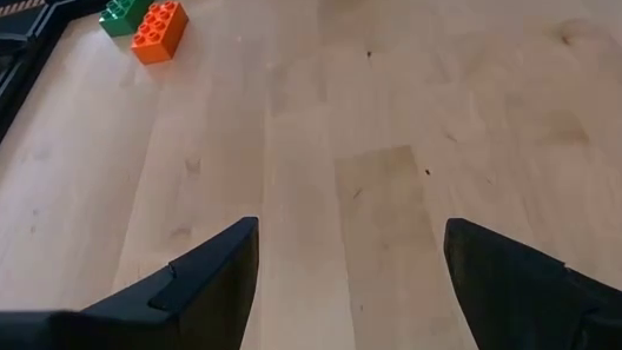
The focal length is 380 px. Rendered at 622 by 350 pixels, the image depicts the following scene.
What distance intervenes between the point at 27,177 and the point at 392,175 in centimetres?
28.6

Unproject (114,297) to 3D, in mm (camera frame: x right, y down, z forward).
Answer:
(-33, 21, 65)

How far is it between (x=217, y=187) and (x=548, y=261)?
8.09 inches

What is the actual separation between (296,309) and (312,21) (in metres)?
0.242

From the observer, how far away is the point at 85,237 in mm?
254

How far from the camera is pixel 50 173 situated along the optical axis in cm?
30.1

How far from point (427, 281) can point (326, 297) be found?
1.96 inches

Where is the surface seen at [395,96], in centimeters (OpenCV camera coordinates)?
(5.7, -5.3, 25.6)

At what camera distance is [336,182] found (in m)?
0.229

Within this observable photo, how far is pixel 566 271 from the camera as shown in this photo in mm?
71

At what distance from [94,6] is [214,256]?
1.564 feet

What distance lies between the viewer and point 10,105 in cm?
36.0

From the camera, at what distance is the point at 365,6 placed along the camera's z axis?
1.057ft

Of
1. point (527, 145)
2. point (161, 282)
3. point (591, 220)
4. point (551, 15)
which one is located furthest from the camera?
point (551, 15)

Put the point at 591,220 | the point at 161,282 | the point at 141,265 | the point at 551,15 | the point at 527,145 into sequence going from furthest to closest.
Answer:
the point at 551,15
the point at 141,265
the point at 527,145
the point at 591,220
the point at 161,282

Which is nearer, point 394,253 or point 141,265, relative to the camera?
point 394,253

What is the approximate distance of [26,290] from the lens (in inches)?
9.50

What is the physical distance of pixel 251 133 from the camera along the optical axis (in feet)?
0.885

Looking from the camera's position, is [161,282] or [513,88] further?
[513,88]

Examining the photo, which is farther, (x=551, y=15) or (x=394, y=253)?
(x=551, y=15)

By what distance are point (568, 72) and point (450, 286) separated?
0.519 feet

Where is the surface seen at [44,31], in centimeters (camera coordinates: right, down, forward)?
(-28.9, -15.6, 41.6)

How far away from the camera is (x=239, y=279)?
3.45 inches
